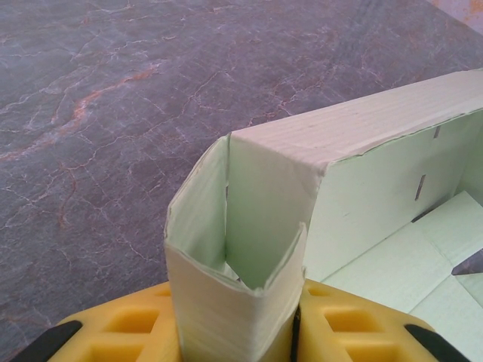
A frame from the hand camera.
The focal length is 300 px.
The horizontal and vertical correction to target the paper box at pixel (355, 173) is 5.2 cm to the right and 1.6 cm up.
